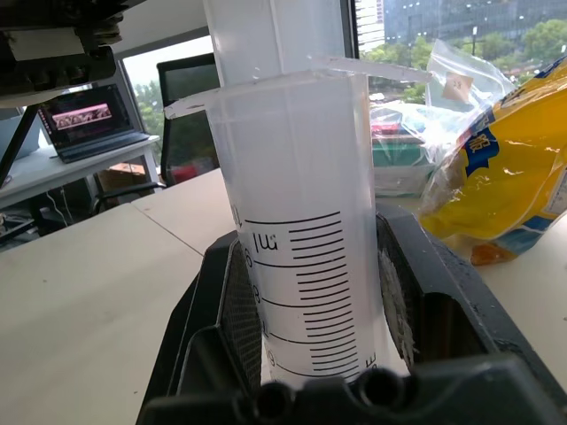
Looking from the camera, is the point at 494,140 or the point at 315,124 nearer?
the point at 315,124

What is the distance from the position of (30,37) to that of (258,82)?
0.233 feet

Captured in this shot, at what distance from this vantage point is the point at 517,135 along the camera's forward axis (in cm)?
22.7

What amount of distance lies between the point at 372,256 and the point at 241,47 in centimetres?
5.5

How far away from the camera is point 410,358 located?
0.228 feet

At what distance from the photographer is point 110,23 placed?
4.32 inches

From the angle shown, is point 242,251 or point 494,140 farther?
point 494,140

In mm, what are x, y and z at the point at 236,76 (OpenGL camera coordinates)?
(-9, 29, -74)

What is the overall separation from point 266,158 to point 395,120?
347 mm

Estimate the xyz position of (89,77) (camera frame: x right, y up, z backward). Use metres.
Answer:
(-0.059, 0.042, -0.107)

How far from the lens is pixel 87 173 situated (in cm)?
102.0

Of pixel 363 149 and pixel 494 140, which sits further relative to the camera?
pixel 494 140

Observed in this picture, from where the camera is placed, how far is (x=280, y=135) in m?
0.072

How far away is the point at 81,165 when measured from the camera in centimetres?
100.1

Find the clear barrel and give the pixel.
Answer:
(292,222)

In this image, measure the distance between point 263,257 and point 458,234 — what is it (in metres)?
0.234

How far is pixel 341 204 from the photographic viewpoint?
7.7 centimetres

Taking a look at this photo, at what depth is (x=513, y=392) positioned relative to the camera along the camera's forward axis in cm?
5.0
